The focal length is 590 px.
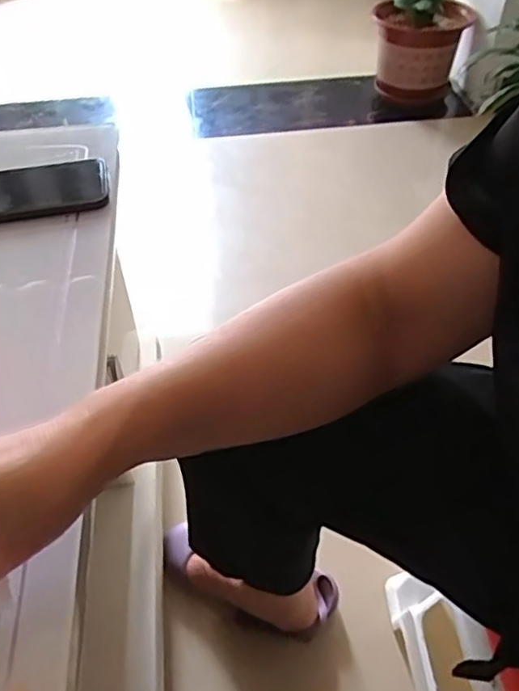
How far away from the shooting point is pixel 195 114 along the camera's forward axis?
67.41 inches

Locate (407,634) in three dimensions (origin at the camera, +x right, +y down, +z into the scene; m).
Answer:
(0.174, 0.339, 0.704)

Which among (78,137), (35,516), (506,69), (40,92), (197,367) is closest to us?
(35,516)

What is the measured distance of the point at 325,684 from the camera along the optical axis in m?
0.719

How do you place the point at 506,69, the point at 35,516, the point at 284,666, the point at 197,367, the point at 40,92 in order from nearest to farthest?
1. the point at 35,516
2. the point at 197,367
3. the point at 284,666
4. the point at 506,69
5. the point at 40,92

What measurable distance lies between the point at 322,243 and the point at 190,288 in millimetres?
384

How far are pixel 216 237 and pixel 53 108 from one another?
2.115ft

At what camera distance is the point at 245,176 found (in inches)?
59.53

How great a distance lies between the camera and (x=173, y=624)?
2.407 ft

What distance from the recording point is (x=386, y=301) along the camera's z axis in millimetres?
356

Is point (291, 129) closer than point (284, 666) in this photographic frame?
No

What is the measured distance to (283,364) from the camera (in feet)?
1.145

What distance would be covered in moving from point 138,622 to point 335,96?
1545 mm

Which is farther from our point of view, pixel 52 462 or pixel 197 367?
pixel 197 367

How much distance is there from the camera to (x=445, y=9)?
5.314 feet

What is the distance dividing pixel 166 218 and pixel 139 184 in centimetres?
11.2

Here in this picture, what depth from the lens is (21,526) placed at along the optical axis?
0.284 m

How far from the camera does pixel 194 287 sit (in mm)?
1625

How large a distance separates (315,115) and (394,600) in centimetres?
135.1

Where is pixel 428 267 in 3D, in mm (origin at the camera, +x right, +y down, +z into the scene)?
(98, -45, 345)

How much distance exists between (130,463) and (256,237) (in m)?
1.244

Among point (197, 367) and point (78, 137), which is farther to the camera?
point (78, 137)

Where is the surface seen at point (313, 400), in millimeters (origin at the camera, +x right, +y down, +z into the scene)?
(32, 33, 359)
